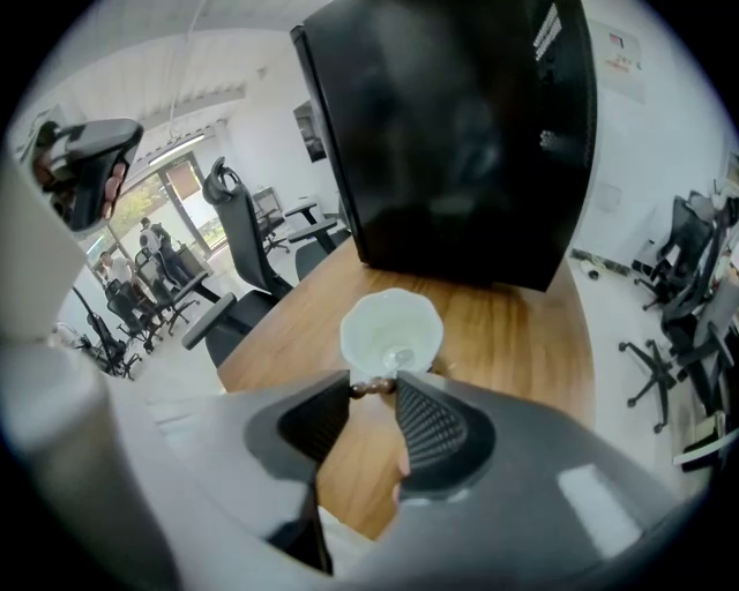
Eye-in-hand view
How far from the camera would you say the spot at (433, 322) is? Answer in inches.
6.7 inches
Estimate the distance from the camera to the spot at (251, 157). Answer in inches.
105.6 inches
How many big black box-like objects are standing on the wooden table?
One
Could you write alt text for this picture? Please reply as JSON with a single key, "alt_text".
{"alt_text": "Fisheye view of a gripper above a wooden table in a bright office, with office chairs in the background"}
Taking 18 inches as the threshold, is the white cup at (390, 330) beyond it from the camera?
no
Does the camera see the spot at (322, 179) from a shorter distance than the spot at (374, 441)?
no
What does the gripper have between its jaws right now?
Small brown beads
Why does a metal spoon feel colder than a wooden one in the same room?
Metal conducts heat away from your hand faster than wood does, so it feels colder even at the same temperature.
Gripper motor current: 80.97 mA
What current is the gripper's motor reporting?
80.97 mA
